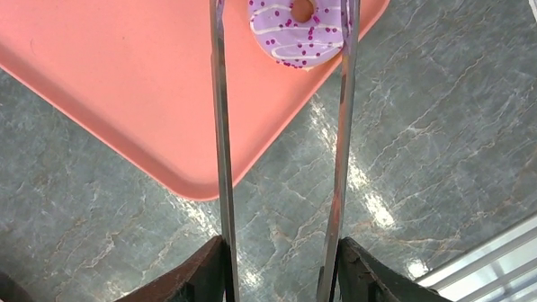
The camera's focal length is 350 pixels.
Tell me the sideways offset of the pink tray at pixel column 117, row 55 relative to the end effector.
113mm left
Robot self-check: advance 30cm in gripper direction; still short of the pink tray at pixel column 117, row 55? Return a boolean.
False
